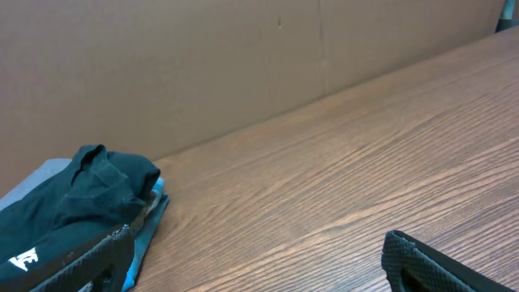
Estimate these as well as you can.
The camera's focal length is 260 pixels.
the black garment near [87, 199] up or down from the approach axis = down
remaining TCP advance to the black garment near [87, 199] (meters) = 0.169
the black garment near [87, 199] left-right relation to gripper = left
